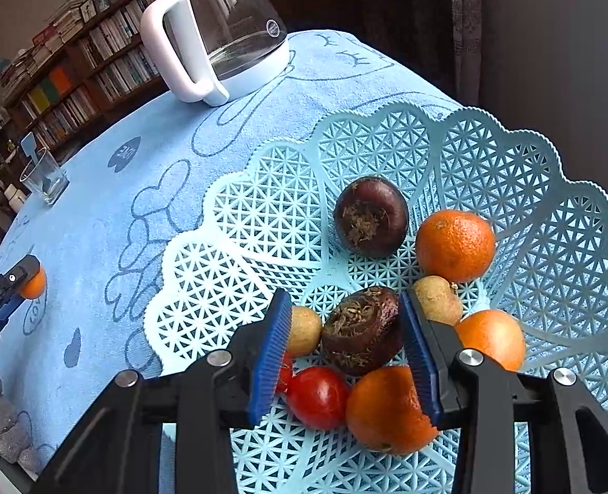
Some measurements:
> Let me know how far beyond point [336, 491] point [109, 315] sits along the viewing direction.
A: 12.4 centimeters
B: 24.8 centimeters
A
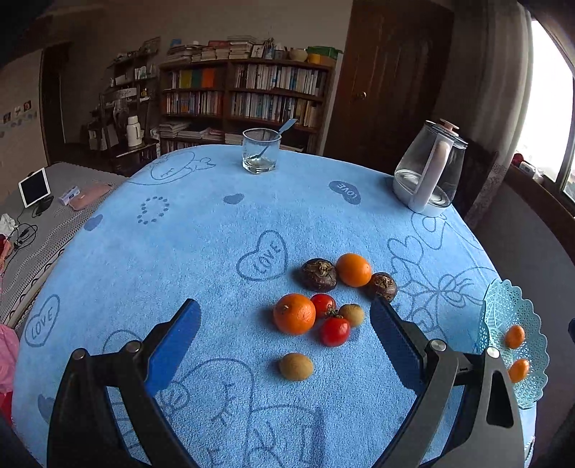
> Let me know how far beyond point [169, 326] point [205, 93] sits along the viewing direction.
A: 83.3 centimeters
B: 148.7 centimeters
B
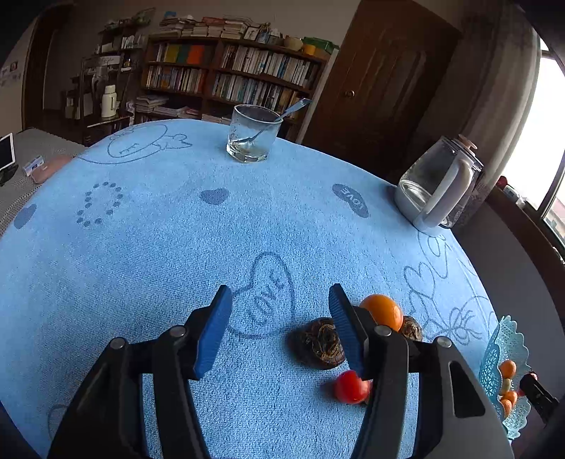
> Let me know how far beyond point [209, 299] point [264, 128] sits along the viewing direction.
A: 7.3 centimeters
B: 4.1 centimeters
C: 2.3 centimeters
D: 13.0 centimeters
D
